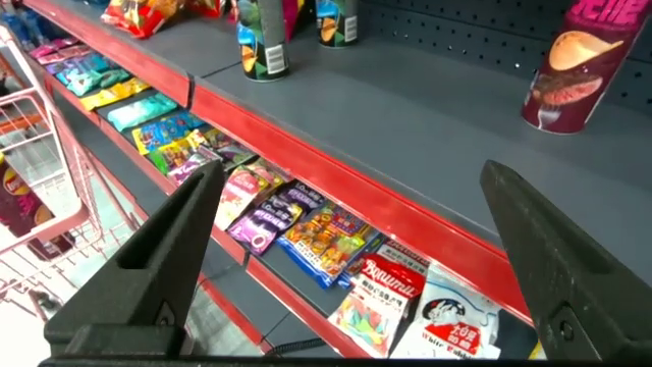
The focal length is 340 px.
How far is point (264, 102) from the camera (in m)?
0.392
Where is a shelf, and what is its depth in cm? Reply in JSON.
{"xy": [408, 122], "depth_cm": 36.6}
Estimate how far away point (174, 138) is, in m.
1.014
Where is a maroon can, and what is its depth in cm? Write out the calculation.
Location: (565, 71)
Opposite edges: (553, 41), (614, 75)
Apparent size = sqrt((614 - 553)^2 + (75 - 41)^2) = 70 px
True size: about 6.0 cm
Distance = focal length * true size / apparent size = 340 * 6.0 / 70 = 29.1 cm
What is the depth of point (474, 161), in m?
0.317
